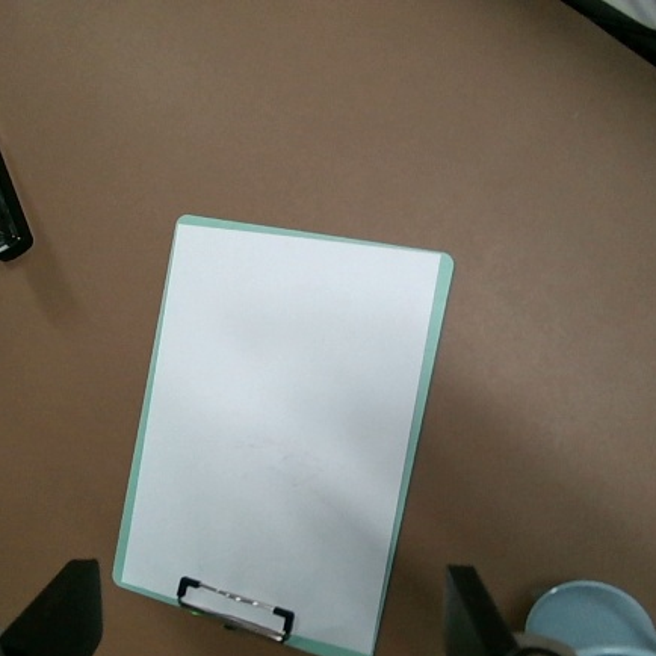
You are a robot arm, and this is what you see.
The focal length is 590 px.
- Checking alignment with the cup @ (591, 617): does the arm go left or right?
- right
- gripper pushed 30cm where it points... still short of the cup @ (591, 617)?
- no
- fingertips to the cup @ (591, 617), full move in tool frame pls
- 17.3cm right / 10.7cm down / 16.2cm forward
